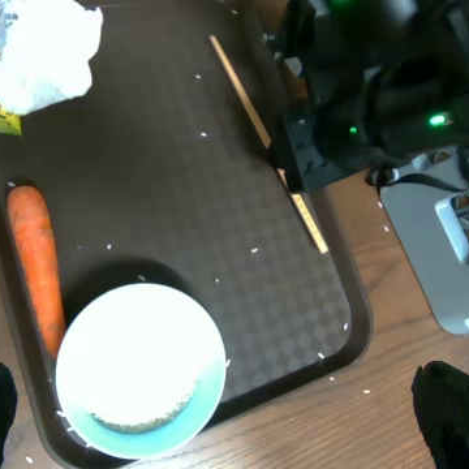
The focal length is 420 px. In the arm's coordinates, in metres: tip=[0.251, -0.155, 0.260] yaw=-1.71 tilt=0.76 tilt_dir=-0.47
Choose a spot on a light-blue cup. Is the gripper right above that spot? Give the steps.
Light-blue cup: pixel (151, 443)
Going straight down, the gripper lands at: (119, 354)
Offset right in the picture: about 0.026 m
Offset up in the picture: about -0.062 m
Picture right, in the arm's axes = (cos(yaw), sin(yaw)) = (cos(-1.71), sin(-1.71)) = (-0.139, -0.990)
Picture up, in the arm's axes = (-sin(yaw), cos(yaw)) = (0.990, -0.139)
Move = offset right * picture right + offset up * picture up = 0.026 * (-0.139, -0.990) + (-0.062) * (0.990, -0.139) = (-0.065, -0.017) m
Goal = tip + move = (0.251, -0.155) + (-0.065, -0.017) = (0.186, -0.172) m
Distance to move = sqrt((-0.065)^2 + (-0.017)^2) = 0.067 m
Lined up (within 0.02 m)? 0.067 >= 0.02, so no
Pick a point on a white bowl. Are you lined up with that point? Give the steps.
White bowl: pixel (142, 310)
Going straight down, the gripper lands at: (119, 354)
Offset right in the picture: about 0.015 m
Offset up in the picture: about 0.032 m
Picture right, in the arm's axes = (cos(yaw), sin(yaw)) = (cos(-1.71), sin(-1.71)) = (-0.139, -0.990)
Picture up, in the arm's axes = (-sin(yaw), cos(yaw)) = (0.990, -0.139)
Move = offset right * picture right + offset up * picture up = 0.015 * (-0.139, -0.990) + 0.032 * (0.990, -0.139) = (0.030, -0.019) m
Goal = tip + move = (0.251, -0.155) + (0.030, -0.019) = (0.281, -0.174) m
Distance to move = sqrt(0.030^2 + (-0.019)^2) = 0.036 m
Lined up (within 0.02 m)? 0.036 >= 0.02, so no
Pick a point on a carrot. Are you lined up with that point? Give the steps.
Carrot: pixel (29, 216)
Going straight down, the gripper lands at: (119, 354)
Offset right in the picture: about -0.075 m
Offset up in the picture: about 0.100 m
Picture right, in the arm's axes = (cos(yaw), sin(yaw)) = (cos(-1.71), sin(-1.71)) = (-0.139, -0.990)
Picture up, in the arm's axes = (-sin(yaw), cos(yaw)) = (0.990, -0.139)
Move = offset right * picture right + offset up * picture up = -0.075 * (-0.139, -0.990) + 0.100 * (0.990, -0.139) = (0.109, 0.060) m
Goal = tip + move = (0.251, -0.155) + (0.109, 0.060) = (0.360, -0.095) m
Distance to move = sqrt(0.109^2 + 0.060^2) = 0.124 m
Lined up (within 0.02 m)? 0.124 >= 0.02, so no
